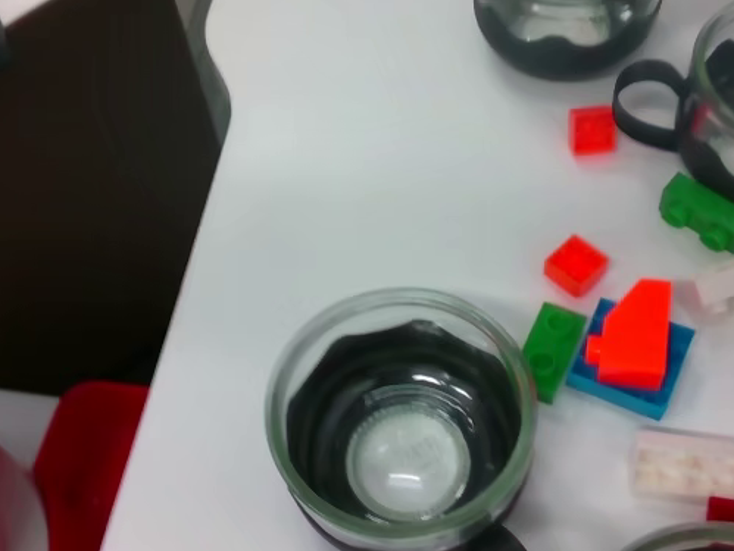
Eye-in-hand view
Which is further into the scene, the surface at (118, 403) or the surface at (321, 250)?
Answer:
the surface at (118, 403)
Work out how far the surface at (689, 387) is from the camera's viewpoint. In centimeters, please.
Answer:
about 29.0cm
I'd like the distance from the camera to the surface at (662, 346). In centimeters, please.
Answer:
about 27.2cm
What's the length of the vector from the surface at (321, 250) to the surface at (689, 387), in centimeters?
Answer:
about 13.7cm
